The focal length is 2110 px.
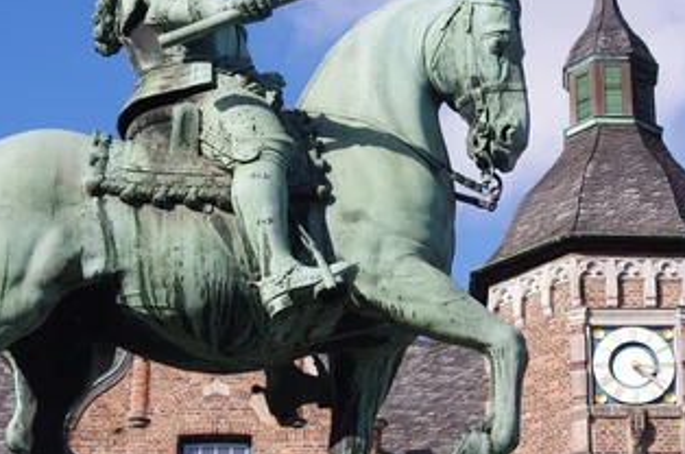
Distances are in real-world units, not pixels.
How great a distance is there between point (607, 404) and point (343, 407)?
20.9 meters

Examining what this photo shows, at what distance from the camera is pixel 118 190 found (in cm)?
977

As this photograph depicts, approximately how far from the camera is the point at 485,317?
31.4 ft

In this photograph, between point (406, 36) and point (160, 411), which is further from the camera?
point (160, 411)

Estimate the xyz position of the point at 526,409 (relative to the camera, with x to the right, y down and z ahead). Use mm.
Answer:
(2741, 2710, 31452)

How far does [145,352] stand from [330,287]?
4.43ft

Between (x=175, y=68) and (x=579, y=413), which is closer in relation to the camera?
(x=175, y=68)

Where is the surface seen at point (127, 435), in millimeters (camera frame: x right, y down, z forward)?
(-3171, 3077, 31544)

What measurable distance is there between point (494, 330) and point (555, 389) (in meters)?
21.8

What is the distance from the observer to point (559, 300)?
104 feet

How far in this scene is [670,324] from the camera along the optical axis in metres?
31.2

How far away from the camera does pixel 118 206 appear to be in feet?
32.1

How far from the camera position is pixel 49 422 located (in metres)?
10.3

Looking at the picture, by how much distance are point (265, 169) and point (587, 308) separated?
22.2 m

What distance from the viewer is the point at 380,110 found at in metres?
10.2

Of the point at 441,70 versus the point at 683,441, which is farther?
the point at 683,441

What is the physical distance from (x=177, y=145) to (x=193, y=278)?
72cm

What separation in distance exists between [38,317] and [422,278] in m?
1.74

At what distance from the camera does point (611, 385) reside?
30886 millimetres

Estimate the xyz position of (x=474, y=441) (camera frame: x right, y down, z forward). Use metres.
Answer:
(0.59, 0.95, 9.39)

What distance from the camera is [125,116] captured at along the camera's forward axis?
10.4 metres
